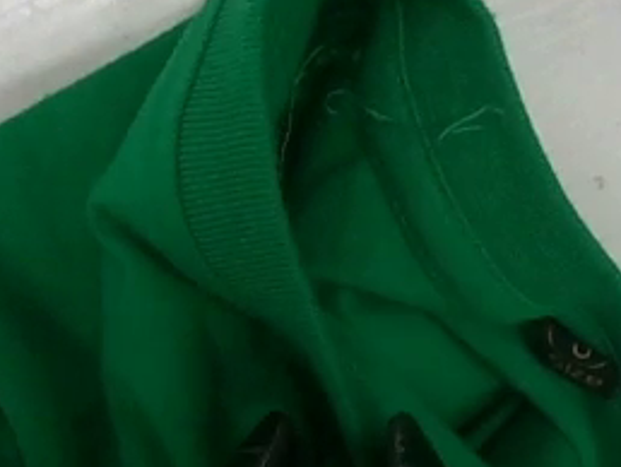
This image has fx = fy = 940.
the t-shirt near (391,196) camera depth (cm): 17.5
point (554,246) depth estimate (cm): 17.3
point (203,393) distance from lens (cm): 16.2
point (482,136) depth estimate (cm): 17.4
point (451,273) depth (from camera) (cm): 17.5
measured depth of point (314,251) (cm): 17.3
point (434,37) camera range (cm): 17.4
